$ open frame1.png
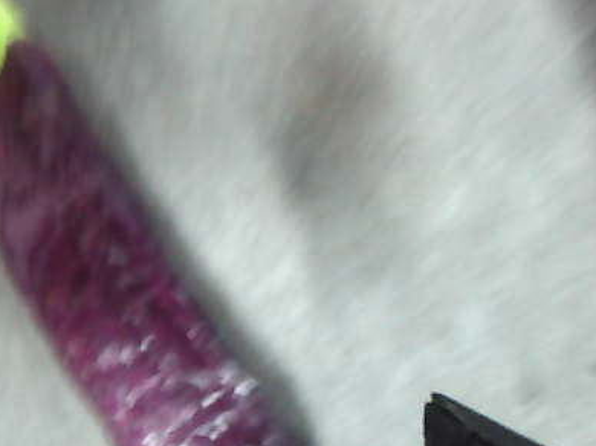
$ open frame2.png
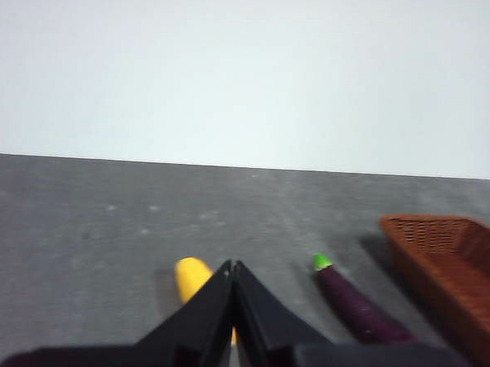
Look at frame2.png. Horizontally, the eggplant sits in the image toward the right.
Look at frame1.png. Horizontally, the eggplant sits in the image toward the left.
